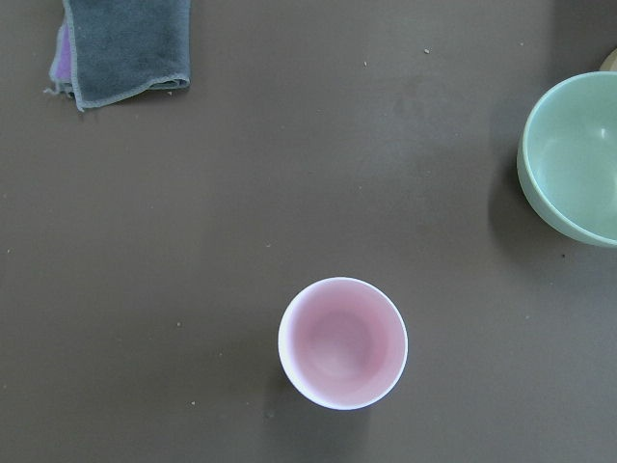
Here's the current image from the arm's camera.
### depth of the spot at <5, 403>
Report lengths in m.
0.347

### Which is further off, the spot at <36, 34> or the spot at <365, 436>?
spot at <36, 34>

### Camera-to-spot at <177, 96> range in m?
0.409

